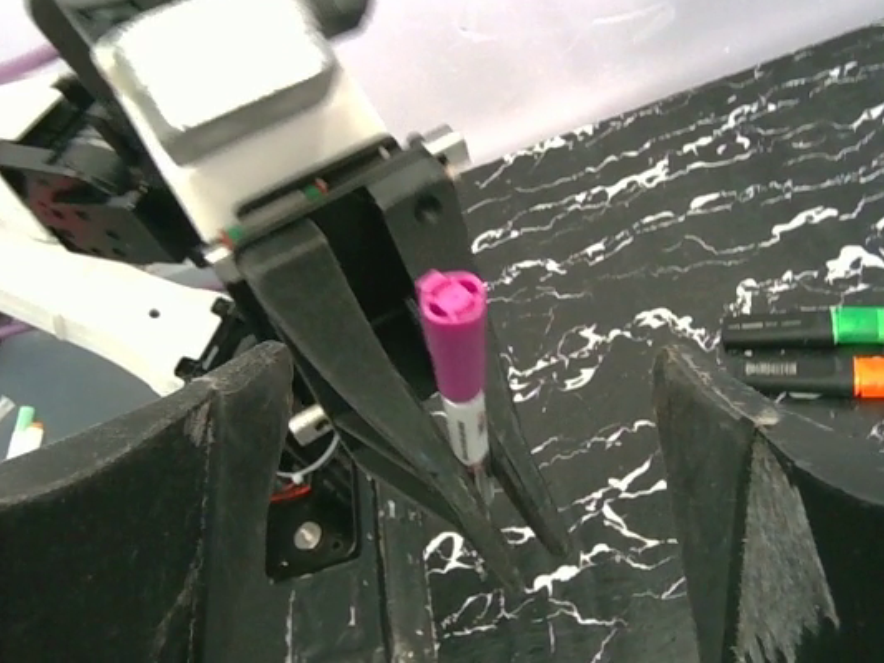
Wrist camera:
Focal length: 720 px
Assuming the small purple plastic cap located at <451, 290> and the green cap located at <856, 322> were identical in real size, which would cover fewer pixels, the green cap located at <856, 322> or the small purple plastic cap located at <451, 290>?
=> the green cap
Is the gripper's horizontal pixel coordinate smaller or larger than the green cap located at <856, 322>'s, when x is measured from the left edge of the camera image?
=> smaller
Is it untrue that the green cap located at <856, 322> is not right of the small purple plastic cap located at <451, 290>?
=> yes
